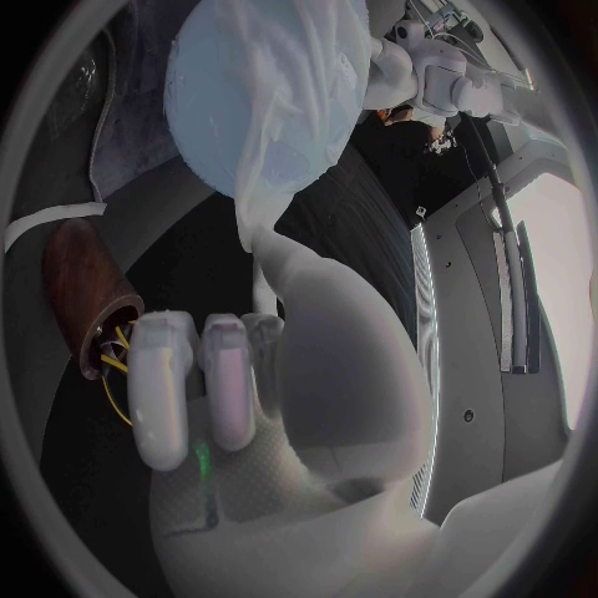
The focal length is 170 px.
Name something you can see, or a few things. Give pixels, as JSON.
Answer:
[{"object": "balloon", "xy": [237, 89]}, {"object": "brown holder", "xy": [81, 305]}]

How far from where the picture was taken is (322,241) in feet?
3.301

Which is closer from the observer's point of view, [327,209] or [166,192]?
[166,192]

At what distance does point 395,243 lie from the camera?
1710 millimetres

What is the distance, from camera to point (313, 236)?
0.977 m

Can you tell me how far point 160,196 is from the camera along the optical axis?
186mm

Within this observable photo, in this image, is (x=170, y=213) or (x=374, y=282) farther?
(x=374, y=282)

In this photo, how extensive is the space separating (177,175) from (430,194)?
2919 millimetres

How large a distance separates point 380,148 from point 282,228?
215.2cm

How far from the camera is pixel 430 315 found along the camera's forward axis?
140.0 cm

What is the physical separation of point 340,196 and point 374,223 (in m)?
0.474

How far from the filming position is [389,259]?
1487 mm

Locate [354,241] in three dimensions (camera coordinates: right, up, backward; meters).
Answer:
(0.462, 0.356, -1.218)

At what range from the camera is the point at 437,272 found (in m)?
1.524

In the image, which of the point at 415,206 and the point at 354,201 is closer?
the point at 354,201

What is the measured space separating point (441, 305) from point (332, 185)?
1.437 m

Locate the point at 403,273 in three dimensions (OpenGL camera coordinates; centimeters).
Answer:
(118.6, 22.1, -160.6)

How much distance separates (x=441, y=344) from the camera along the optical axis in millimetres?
1155
